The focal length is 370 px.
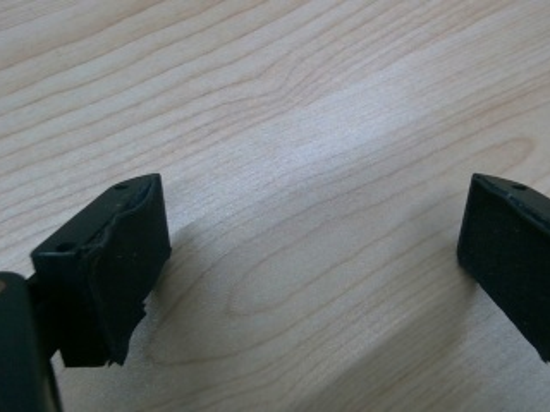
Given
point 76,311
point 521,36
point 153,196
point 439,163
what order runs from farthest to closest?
point 521,36
point 439,163
point 153,196
point 76,311

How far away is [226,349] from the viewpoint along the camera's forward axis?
9.3 cm

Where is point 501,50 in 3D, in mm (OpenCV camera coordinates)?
(81, -56, 130)

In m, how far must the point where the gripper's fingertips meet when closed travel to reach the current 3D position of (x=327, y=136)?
0.024

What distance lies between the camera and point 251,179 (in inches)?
4.37

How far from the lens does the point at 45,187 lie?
11.2 cm

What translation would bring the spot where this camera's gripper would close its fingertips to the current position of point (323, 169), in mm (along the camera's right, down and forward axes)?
(1, -13, 1)

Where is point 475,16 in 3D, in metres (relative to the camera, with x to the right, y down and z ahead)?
(0.075, -0.072, 0.137)

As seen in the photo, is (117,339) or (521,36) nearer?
(117,339)

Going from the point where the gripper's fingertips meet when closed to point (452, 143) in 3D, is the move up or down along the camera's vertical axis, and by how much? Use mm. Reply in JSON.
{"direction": "up", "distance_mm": 22}

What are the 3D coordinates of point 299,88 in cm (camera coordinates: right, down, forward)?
(0.8, -3.9, 12.4)

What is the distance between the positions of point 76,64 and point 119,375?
0.103 m

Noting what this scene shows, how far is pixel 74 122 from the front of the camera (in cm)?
12.1

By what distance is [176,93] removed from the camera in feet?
0.409

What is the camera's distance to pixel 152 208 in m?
0.084

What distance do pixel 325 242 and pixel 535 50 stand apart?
10.7 cm

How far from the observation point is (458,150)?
0.371ft

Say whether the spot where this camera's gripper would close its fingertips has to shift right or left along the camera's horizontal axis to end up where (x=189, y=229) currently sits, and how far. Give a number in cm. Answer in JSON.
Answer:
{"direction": "left", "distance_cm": 3.8}

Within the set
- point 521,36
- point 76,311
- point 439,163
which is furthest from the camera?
point 521,36

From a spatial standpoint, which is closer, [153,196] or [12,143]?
[153,196]

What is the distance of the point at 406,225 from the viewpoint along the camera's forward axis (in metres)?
0.104

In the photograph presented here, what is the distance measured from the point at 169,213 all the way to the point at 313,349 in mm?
54

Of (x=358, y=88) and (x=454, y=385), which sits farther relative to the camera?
(x=358, y=88)

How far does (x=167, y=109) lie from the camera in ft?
0.401

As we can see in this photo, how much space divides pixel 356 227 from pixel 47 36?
12.9cm

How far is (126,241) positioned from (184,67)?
78 millimetres

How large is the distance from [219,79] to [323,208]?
5.8 cm
